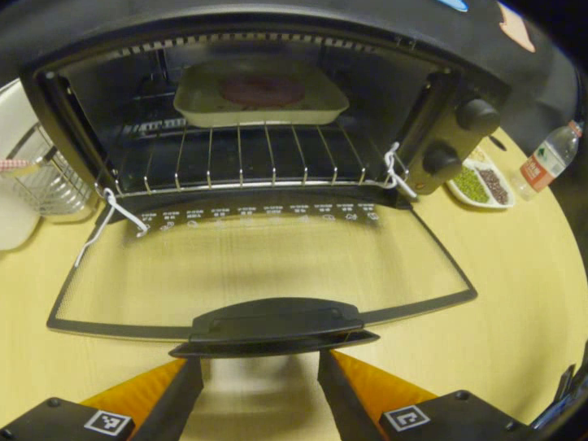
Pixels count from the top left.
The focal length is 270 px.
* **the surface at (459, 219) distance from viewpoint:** 11 inches
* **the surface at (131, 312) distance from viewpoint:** 7 inches
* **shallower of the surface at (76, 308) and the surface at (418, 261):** the surface at (76, 308)
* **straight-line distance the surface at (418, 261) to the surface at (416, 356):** 4 inches
